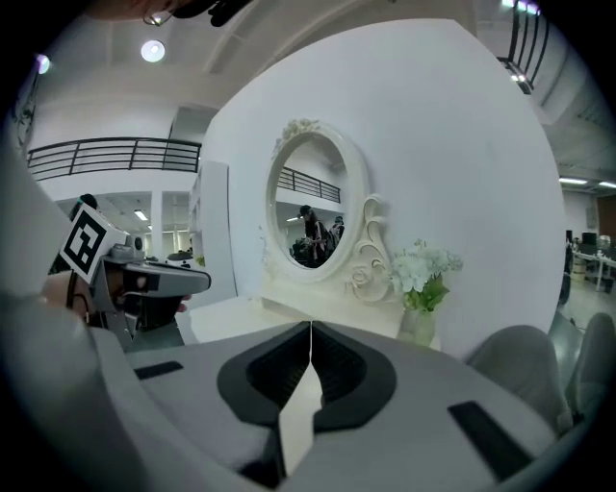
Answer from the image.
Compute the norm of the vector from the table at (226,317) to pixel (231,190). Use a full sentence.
The table at (226,317) and pixel (231,190) sit about 41.6 inches from each other.
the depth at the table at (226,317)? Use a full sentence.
In this image, the depth of the table at (226,317) is roughly 22.8 inches.
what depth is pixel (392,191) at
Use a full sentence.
The estimated depth of pixel (392,191) from the camera is 14.4 inches.
